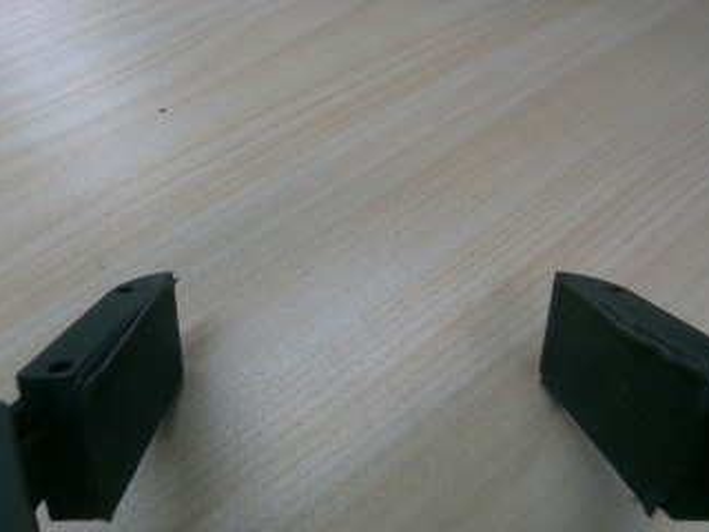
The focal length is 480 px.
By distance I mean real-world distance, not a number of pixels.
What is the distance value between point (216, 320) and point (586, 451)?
0.283ft

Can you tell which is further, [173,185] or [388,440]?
[173,185]

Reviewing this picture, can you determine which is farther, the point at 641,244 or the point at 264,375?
the point at 641,244

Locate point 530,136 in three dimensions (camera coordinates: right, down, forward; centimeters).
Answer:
(5.3, -3.9, 14.8)

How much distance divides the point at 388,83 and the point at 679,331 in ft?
0.37

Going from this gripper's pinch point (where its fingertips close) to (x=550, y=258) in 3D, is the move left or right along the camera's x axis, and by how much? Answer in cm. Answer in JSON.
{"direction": "right", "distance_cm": 4.8}

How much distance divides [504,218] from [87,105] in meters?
0.13

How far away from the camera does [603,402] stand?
8.0cm

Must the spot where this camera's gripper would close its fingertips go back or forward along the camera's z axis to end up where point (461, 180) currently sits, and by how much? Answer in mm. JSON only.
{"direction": "forward", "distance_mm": 23}

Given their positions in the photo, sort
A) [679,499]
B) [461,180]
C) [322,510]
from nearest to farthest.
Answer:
[679,499] → [322,510] → [461,180]

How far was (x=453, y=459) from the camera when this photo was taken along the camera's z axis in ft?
0.33

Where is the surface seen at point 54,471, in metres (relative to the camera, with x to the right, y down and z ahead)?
(-0.040, 0.027, 0.061)

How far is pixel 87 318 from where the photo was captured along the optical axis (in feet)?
0.23

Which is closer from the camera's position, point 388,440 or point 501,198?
point 388,440

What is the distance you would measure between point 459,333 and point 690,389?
0.05 metres

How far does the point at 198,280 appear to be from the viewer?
0.12 m

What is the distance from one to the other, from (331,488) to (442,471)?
0.076ft

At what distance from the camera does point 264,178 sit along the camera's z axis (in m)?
0.13

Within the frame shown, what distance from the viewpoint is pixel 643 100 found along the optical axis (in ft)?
0.52

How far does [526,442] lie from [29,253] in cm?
12.6

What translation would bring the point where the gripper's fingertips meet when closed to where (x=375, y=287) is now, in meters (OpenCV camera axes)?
(0.003, -0.002, 0.005)

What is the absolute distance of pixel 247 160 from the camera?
5.34 inches

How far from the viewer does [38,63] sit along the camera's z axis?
0.15 m

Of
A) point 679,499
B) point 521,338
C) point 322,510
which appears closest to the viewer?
point 679,499

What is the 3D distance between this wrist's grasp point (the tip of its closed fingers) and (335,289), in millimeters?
8

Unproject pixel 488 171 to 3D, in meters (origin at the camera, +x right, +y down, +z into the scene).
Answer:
(0.038, -0.027, 0.140)

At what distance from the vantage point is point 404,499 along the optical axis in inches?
3.82
